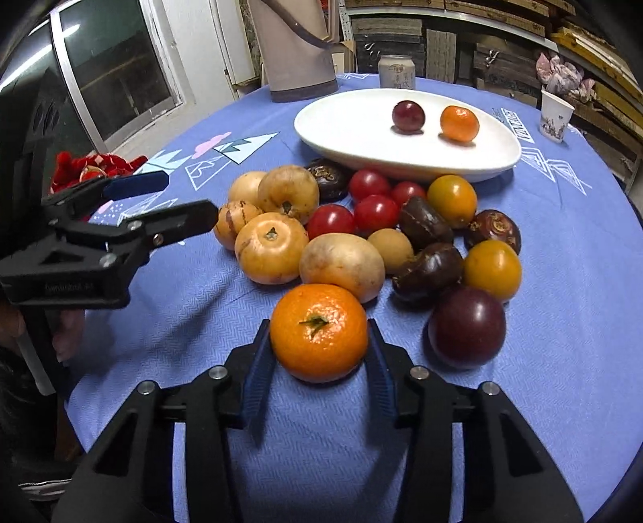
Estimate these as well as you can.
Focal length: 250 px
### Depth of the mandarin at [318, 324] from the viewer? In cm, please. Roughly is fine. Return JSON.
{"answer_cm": 10}

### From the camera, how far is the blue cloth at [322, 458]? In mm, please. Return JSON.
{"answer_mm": 89}

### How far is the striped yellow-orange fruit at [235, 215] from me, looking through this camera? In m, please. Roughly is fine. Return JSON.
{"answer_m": 0.15}

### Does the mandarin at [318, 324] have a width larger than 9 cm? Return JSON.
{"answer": false}

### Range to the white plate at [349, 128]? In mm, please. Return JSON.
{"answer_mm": 275}

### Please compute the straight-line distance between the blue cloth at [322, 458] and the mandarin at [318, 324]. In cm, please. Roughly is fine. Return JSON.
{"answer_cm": 7}

